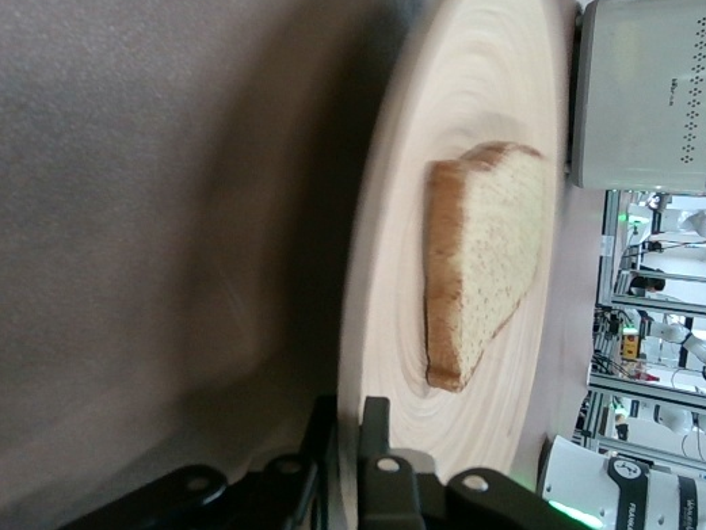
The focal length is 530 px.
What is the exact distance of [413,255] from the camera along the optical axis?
0.236m

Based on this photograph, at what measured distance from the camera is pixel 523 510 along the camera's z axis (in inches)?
3.96

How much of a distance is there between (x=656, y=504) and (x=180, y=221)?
32.63 inches

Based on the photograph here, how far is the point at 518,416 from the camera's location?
37.5 cm

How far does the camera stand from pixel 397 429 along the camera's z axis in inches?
9.40

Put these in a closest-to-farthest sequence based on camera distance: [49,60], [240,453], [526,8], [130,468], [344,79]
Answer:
1. [49,60]
2. [130,468]
3. [240,453]
4. [344,79]
5. [526,8]

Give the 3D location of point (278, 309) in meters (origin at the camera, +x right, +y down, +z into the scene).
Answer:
(-0.026, 0.015, 0.184)

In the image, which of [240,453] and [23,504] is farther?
[240,453]

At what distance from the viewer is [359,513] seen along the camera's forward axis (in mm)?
98

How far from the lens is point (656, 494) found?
73.2 centimetres

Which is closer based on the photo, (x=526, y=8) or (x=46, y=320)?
(x=46, y=320)

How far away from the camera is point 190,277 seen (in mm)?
150

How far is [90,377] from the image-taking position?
5.01 inches

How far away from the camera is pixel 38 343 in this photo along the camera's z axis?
0.116m

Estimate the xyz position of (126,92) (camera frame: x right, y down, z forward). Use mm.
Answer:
(-53, -41, 125)

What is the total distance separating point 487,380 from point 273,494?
24.4 cm

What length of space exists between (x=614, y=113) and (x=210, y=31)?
641 mm

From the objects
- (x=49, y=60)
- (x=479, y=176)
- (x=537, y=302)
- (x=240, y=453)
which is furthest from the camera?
(x=537, y=302)

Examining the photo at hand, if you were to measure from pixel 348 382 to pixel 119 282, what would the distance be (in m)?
0.065

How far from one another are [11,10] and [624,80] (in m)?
0.694

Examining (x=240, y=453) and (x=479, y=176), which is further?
(x=479, y=176)

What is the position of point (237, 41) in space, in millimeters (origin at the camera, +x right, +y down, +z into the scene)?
(-34, -65, 153)

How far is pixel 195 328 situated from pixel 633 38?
678 millimetres
